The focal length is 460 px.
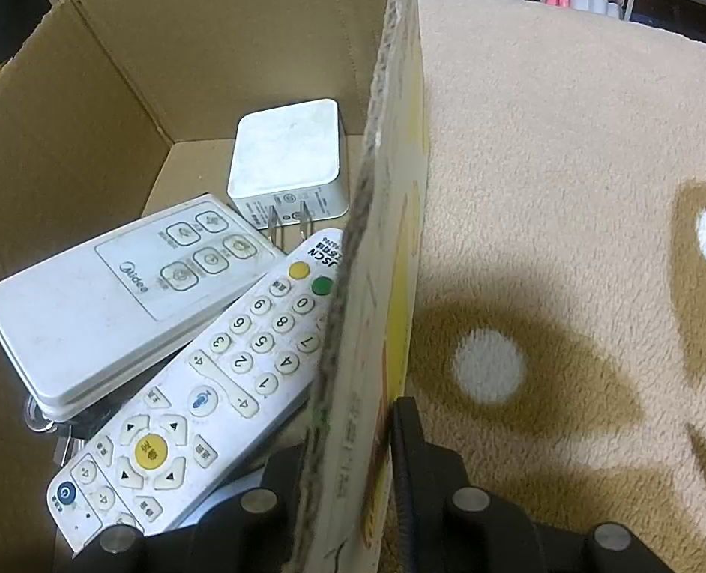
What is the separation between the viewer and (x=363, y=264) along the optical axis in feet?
0.219

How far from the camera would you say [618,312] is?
159 mm

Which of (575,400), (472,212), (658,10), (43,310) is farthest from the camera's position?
(658,10)

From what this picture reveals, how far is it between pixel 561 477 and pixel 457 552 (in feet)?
0.294

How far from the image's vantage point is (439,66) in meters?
0.237

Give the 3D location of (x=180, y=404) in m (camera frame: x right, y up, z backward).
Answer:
(-0.055, -0.037, -0.136)

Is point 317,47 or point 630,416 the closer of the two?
point 630,416

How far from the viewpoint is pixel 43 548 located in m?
0.137

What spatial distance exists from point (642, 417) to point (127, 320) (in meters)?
0.181

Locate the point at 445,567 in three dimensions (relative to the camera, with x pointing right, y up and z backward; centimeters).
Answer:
(1.5, -4.6, -6.4)

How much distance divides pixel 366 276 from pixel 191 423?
3.63 inches

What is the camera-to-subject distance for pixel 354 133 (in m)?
0.209

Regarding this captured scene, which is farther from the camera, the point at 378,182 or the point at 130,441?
the point at 130,441

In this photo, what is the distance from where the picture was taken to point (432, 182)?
0.651ft

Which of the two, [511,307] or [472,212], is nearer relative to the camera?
[511,307]

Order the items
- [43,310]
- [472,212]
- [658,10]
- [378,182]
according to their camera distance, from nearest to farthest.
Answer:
[378,182]
[43,310]
[472,212]
[658,10]

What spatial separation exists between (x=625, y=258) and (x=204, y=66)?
19.9 centimetres

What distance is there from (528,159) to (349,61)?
0.093 metres

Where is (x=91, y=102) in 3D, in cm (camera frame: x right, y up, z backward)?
(-11.5, 8.1, -16.9)

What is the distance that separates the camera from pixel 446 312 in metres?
0.170

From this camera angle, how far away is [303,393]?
138 millimetres

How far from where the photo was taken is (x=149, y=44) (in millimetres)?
169

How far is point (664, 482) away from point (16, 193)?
260 mm
